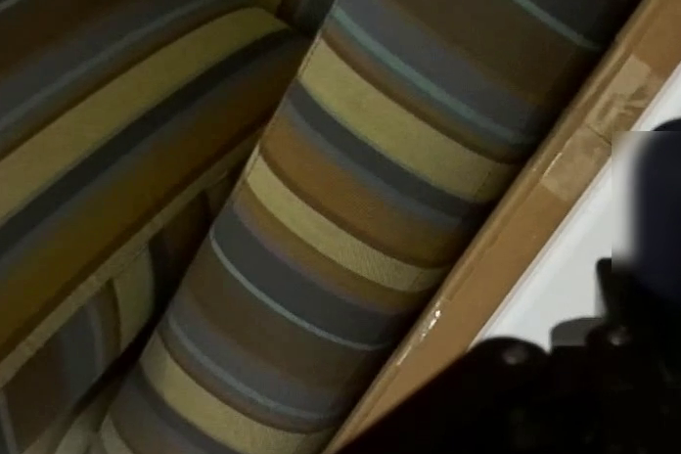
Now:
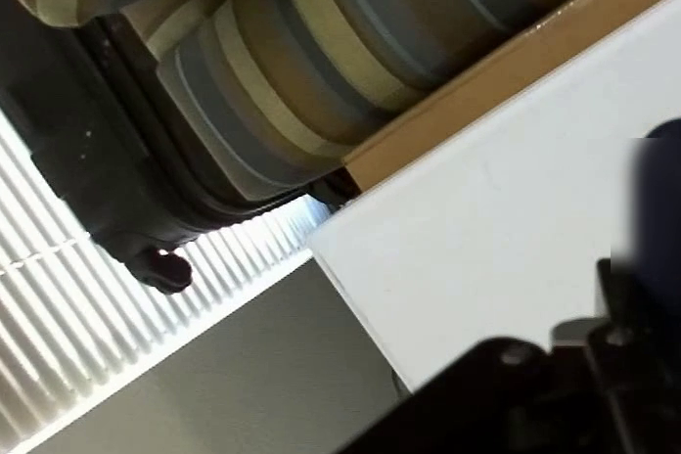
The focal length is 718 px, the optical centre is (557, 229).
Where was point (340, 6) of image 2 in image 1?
[210, 391]
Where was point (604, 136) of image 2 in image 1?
hidden
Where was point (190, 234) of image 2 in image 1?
out of view
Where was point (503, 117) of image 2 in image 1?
out of view
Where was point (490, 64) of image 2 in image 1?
[373, 403]
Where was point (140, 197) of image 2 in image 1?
out of view
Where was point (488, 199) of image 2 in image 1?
out of view
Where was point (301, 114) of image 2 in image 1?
out of view
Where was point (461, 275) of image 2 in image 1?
out of view
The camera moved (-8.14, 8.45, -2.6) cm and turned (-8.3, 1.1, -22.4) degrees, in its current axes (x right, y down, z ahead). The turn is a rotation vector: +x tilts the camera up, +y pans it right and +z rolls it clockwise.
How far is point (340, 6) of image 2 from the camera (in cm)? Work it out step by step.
Match in image 1: (210, 391)
Lens distortion: small
With the camera's turn undone = (210, 391) rotated by (8.3, -1.1, 22.4) degrees = (180, 142)
Parallax in x = 180 − 340 = -160 px
Pixels from centre = 180 − 557 = -377 px
Depth = (focal length × move right − pixels from centre × move ahead) / parallax = (718 × (-8.14) − (-377) × (-2.6)) / (-160) = (-5844.52 − 980.2) / (-160) = -6824.72 / (-160) = 42.7 cm
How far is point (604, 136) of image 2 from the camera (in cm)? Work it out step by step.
Match in image 1: hidden, so can't triangulate
Estimated depth ≈ 36.6 cm
